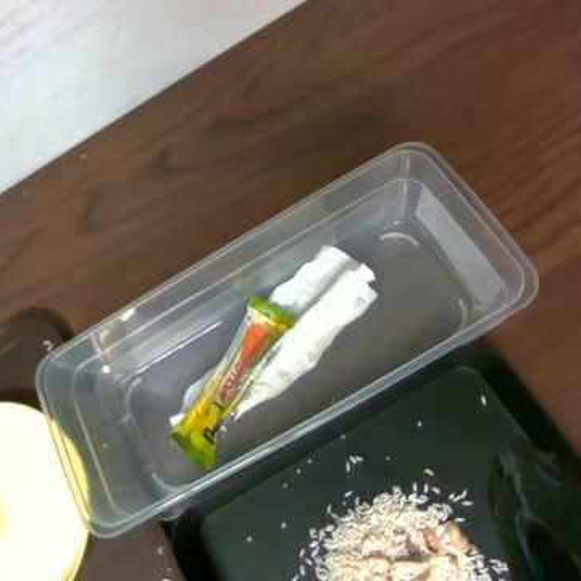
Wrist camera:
[request] Distance the end effector must still advance to draw even with the orange-and-green wrapper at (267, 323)?
[A] 3.1 centimeters [B] 30.1 centimeters [C] 6.6 centimeters [D] 14.1 centimeters
[reply] [B] 30.1 centimeters
[request] Do I correct left or right to get aligned with the orange-and-green wrapper?
[A] right [B] left
[reply] [A] right
